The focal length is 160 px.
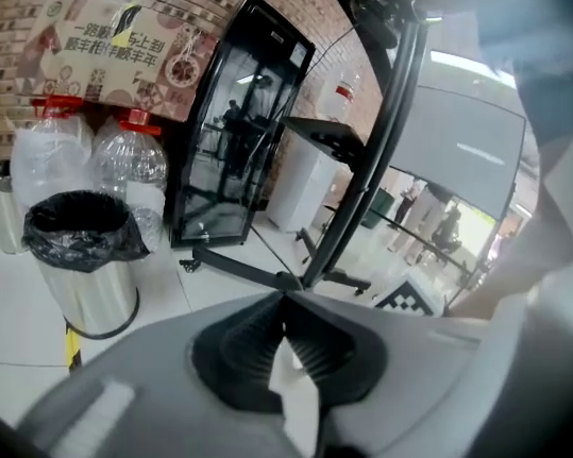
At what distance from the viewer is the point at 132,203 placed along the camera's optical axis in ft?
1.21

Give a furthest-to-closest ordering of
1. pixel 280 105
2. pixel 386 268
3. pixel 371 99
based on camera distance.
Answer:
pixel 371 99, pixel 386 268, pixel 280 105

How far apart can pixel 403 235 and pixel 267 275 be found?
2.29 meters

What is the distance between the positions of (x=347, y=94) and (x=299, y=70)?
56.2 centimetres

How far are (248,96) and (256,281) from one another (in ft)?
2.16

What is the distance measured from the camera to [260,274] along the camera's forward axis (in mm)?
544

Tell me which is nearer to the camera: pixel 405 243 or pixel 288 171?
pixel 288 171

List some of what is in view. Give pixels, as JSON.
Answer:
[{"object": "black-framed glass cabinet", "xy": [234, 123]}]

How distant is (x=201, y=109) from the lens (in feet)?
1.23

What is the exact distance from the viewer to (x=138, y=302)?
0.35 meters

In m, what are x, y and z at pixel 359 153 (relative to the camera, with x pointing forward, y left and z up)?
(0.410, -0.213, 0.212)

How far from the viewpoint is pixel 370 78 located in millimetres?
1410

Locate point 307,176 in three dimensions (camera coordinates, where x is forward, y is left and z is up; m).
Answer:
(0.986, -0.139, 0.332)

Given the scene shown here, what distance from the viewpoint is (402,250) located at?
6.765 ft

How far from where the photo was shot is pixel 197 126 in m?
0.40

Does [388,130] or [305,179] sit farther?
[305,179]

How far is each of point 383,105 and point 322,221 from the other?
1233 mm

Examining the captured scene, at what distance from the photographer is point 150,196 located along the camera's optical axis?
416 mm
